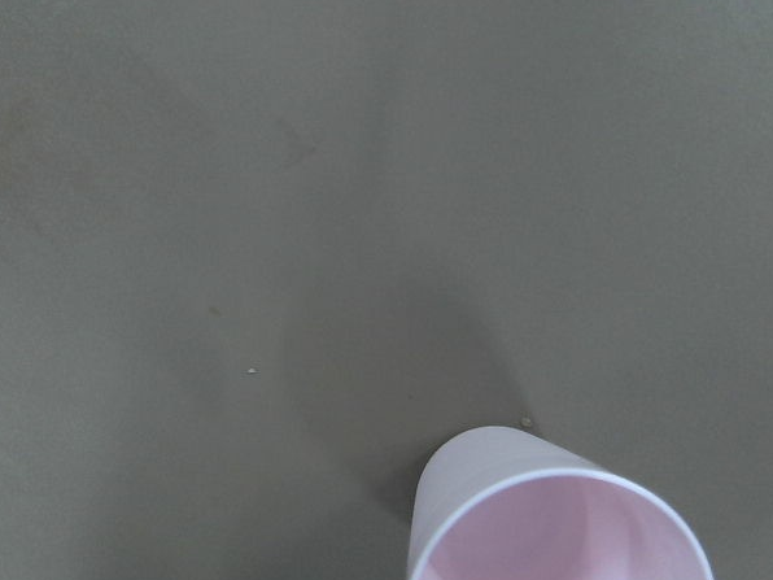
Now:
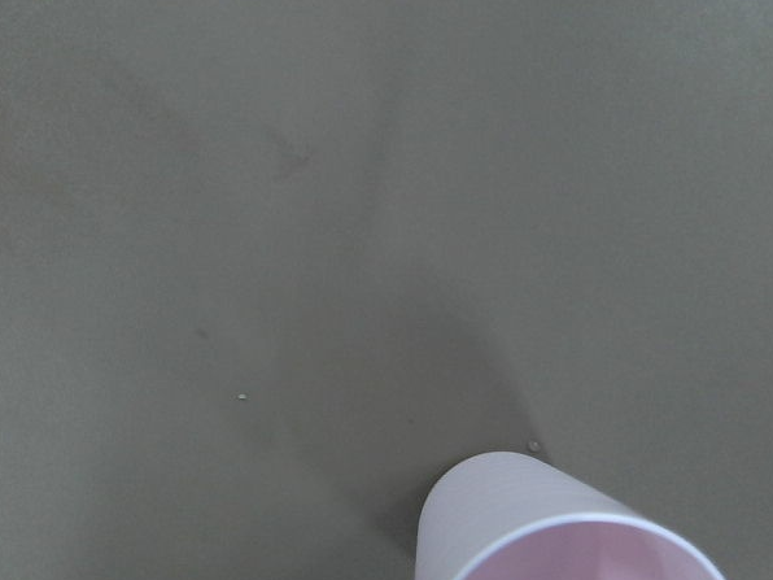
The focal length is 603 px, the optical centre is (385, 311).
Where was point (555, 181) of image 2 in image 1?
[549, 170]
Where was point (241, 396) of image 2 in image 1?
[251, 370]
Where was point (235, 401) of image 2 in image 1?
[245, 375]
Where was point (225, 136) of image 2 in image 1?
[238, 127]
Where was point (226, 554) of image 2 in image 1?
[235, 519]
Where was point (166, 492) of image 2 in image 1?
[180, 459]
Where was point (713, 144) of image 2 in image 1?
[700, 137]
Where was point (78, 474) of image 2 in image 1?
[98, 441]
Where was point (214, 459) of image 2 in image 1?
[225, 429]
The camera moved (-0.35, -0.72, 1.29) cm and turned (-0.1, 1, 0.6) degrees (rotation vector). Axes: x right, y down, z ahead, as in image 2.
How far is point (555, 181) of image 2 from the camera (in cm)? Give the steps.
In image 1: (549, 170)
Lens distortion: small
With the camera's turn undone = (549, 170) rotated by (0.1, -1, -0.6) degrees = (536, 168)
Parallax in x = 536 − 555 = -19 px
Pixels from centre = 536 − 385 = 151 px
Depth = (focal length × move right − pixels from centre × move ahead) / parallax = (603 × (-0.35) − 151 × 1.29) / (-19) = (-211.05 − 194.79) / (-19) = -405.84 / (-19) = 21.4 cm
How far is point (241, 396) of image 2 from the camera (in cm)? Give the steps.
In image 1: (251, 370)
Lens distortion: small
With the camera's turn undone = (251, 370) rotated by (0.1, -1, -0.6) degrees = (241, 371)
Parallax in y = 371 − 396 = -25 px
Pixels from centre = 371 − 311 = 60 px
Depth = (focal length × move down − pixels from centre × move ahead) / parallax = (603 × (-0.72) − 60 × 1.29) / (-25) = (-434.16 − 77.4) / (-25) = -511.56 / (-25) = 20.5 cm
